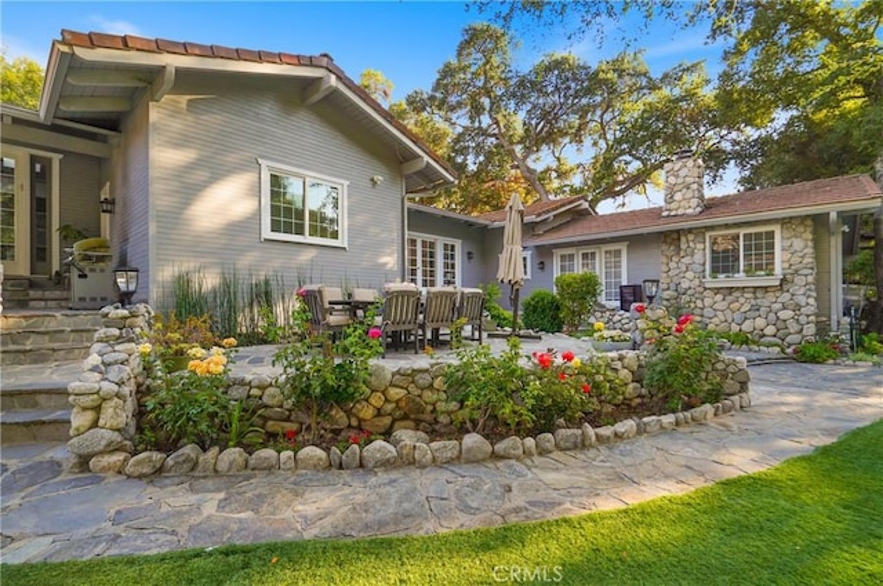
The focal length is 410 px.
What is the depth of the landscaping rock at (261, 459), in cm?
284.0
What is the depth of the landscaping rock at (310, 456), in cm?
287.5
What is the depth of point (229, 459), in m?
2.803
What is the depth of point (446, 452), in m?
3.043
